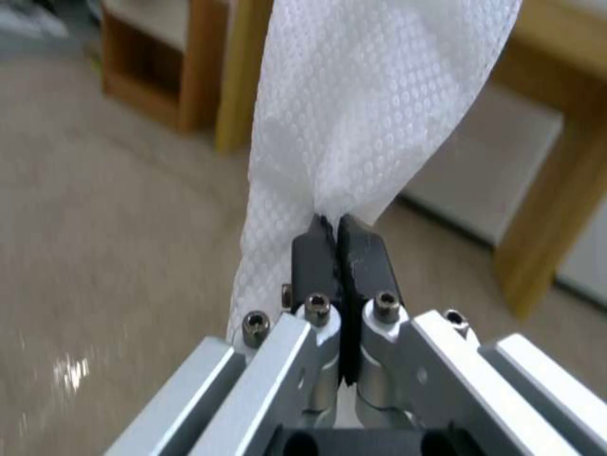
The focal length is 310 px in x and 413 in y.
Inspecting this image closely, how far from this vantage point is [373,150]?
127mm

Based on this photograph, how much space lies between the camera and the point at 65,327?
2.049 ft

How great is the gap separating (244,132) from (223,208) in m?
0.433

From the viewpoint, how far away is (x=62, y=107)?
4.094 ft

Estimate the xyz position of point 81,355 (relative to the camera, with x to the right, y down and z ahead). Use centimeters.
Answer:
(-43.6, 18.3, 59.6)

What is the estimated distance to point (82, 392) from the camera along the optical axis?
21.76 inches

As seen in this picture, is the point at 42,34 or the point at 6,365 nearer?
the point at 6,365

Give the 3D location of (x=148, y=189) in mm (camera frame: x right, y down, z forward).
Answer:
(-544, -108, 1071)

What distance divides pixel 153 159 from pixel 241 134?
40.7 cm

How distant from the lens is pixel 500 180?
5.113 ft

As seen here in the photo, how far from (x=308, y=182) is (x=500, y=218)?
1792 millimetres

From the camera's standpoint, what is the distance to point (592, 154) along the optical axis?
106.3cm

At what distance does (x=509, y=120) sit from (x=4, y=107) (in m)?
2.107

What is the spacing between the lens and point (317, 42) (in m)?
0.129

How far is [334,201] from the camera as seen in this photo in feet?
0.427

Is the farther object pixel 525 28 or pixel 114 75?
pixel 114 75

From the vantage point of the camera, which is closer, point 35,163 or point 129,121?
point 35,163

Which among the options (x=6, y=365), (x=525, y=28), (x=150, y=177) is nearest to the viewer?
(x=6, y=365)

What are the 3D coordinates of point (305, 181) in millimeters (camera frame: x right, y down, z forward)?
(1, -16, 137)

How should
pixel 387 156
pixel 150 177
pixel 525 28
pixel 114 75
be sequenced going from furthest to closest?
pixel 114 75, pixel 150 177, pixel 525 28, pixel 387 156

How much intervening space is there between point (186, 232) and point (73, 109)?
2.498ft

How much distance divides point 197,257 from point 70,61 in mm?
1385

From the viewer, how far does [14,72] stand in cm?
131.0
